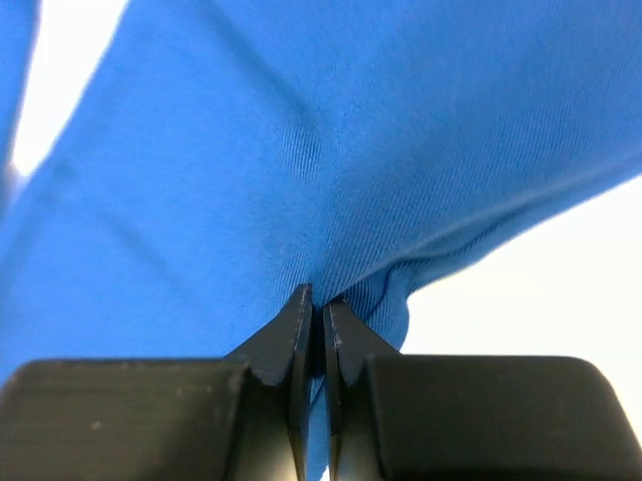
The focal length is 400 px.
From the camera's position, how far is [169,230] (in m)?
0.183

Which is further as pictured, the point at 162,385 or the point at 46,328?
the point at 46,328

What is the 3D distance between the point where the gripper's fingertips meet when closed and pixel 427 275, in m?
0.042

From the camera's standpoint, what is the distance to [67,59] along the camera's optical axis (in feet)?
0.611

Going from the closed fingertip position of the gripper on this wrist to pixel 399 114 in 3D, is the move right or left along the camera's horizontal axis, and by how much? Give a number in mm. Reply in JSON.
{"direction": "right", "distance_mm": 28}

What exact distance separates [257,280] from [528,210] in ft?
0.362

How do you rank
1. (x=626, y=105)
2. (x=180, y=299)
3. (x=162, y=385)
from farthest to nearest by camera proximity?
(x=180, y=299)
(x=626, y=105)
(x=162, y=385)

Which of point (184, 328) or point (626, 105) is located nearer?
point (626, 105)

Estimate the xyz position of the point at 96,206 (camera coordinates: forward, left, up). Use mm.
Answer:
(190, 107, 16)

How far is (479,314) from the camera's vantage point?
0.192 meters

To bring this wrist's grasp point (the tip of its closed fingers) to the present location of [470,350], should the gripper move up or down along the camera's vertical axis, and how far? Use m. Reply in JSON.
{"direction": "down", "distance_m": 0.035}

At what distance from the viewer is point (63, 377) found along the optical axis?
33 mm

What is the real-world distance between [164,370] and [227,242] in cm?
14.3

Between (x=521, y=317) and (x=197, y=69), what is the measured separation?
186 millimetres

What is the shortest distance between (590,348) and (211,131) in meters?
0.206

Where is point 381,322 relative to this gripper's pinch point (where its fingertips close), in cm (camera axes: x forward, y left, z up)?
(-0.8, -2.3, -0.9)

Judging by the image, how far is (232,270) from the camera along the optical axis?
0.174 meters

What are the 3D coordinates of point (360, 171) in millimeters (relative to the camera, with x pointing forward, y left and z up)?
(140, -15, 24)

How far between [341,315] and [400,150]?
6.2cm

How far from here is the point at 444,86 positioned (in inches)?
5.27

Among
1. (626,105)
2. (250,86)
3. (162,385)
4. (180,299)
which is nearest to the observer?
(162,385)

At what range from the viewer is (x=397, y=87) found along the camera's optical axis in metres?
0.137

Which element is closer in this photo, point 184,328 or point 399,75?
point 399,75

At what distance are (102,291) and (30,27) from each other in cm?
12.5

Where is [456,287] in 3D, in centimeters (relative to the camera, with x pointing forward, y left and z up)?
(18.9, -6.7, -2.3)

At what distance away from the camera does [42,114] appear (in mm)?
196

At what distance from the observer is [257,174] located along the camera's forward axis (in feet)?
0.538
